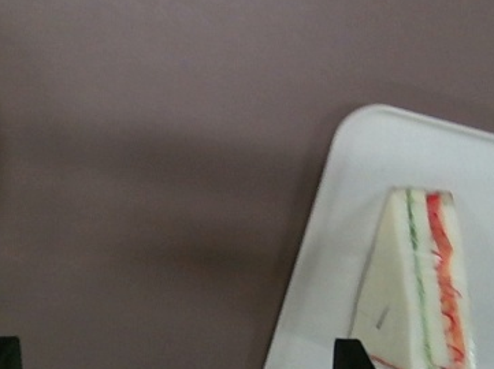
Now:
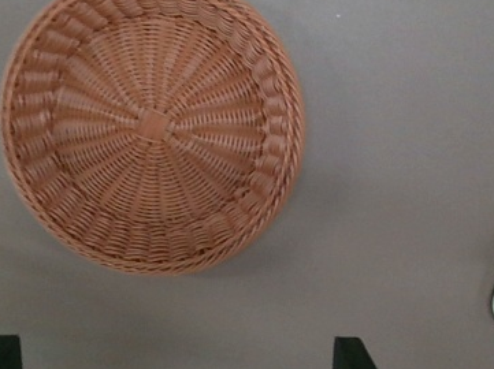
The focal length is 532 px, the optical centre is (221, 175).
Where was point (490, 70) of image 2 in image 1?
[242, 70]
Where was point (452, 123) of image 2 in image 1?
[197, 140]
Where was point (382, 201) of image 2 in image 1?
[112, 242]
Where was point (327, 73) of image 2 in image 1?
[23, 69]
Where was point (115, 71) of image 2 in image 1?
out of view
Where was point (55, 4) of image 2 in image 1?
out of view
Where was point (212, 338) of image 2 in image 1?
out of view
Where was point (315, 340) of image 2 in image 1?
out of view
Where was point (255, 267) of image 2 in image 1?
out of view
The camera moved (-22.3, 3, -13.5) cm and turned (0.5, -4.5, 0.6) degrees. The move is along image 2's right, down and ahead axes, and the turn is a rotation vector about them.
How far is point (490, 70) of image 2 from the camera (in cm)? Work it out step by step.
Match in image 1: (242, 70)
Lens distortion: small
With the camera's turn undone = (242, 70) rotated by (-0.5, 4.5, -0.6) degrees = (283, 74)
Disparity in x = 283 - 490 = -207 px
Pixels from centre = 283 - 221 = 62 px
Depth = (focal length * move right - pixels from centre * move ahead) / disparity = (532 * (-22.3) - 62 * (-13.5)) / (-207) = (-11863.6 - (-837)) / (-207) = -11026.6 / (-207) = 53.3 cm
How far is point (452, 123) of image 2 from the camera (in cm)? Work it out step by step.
Match in image 1: (197, 140)
Lens distortion: small
With the camera's turn undone = (197, 140) rotated by (-0.5, 4.5, -0.6) degrees = (238, 145)
Disparity in x = 238 - 452 = -214 px
Pixels from centre = 238 - 221 = 17 px
Depth = (focal length * move right - pixels from centre * move ahead) / disparity = (532 * (-22.3) - 17 * (-13.5)) / (-214) = (-11863.6 - (-229.5)) / (-214) = -11634.1 / (-214) = 54.4 cm
